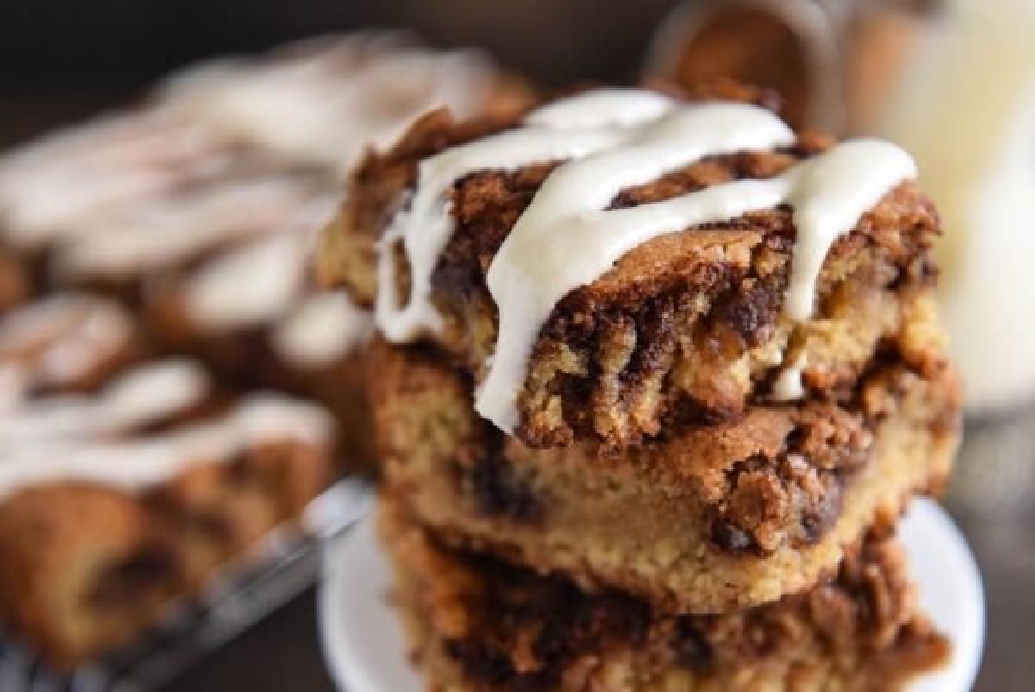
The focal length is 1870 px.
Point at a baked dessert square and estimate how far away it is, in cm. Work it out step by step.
Location: (639, 257)
Opposite edges: (323, 247), (934, 273)
Apparent size = √((934 - 323)² + (273 - 247)²) = 612 px
Physical size ≈ 6.8 cm
Depth = focal length · physical size / apparent size = 1870 · 6.8 / 612 = 20.8 cm
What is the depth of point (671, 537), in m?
0.211
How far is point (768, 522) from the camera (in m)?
0.203
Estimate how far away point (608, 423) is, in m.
0.199
